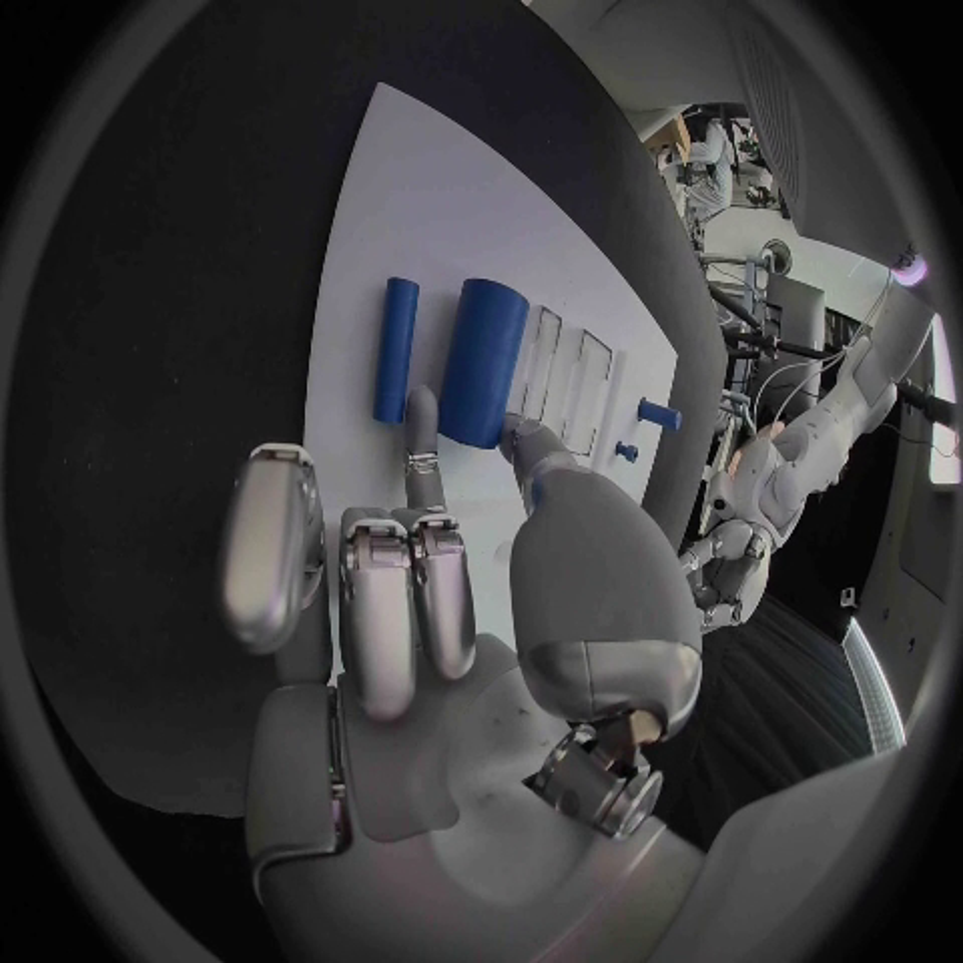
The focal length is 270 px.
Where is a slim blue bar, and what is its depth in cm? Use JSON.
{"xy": [671, 420], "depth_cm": 21.6}
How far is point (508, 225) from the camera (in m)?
0.13
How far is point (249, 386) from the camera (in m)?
0.09
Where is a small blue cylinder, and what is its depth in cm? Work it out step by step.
Position in the image: (490, 326)
Edge pixels: (449, 356), (512, 370)
Apparent span = sqrt((512 - 449)^2 + (370 - 356)^2) = 65 px
True span: about 2.9 cm
Depth = focal length * true span / apparent span = 270 * 2.9 / 65 = 12.0 cm
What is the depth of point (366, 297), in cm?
10.5
